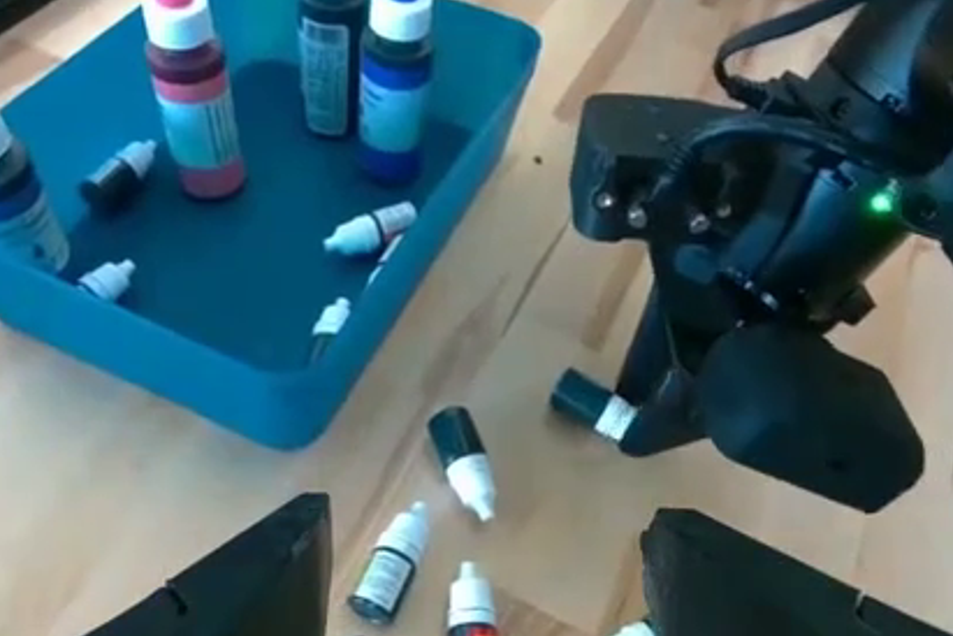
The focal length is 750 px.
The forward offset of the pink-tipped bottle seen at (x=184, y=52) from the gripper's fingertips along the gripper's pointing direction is 27 centimeters.
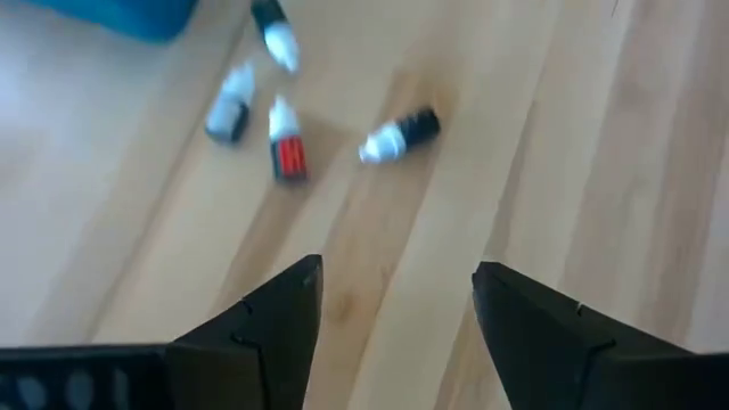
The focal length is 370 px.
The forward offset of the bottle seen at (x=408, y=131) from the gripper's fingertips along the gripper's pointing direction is 12 centimeters.
